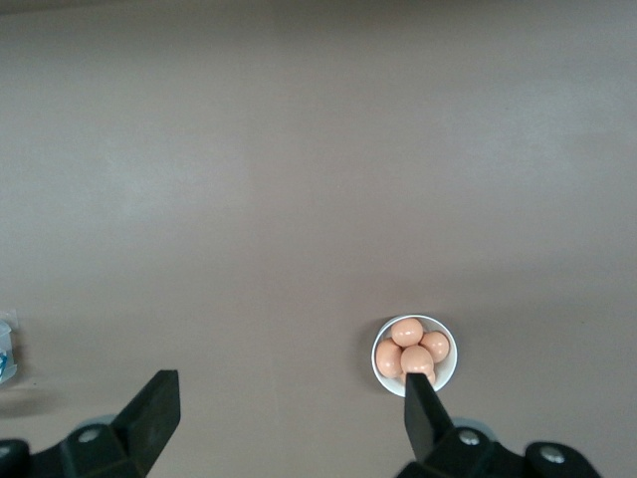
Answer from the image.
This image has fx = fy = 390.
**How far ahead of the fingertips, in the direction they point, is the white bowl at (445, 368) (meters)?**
~0.353 meters

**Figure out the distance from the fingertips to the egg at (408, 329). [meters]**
~0.387 meters

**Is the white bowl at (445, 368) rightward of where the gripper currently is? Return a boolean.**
True

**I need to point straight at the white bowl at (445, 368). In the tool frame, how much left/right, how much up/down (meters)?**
Right by 0.188 meters, down by 0.161 meters

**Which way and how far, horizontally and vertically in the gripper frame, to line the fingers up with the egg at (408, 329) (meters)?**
Right by 0.133 meters, down by 0.102 meters

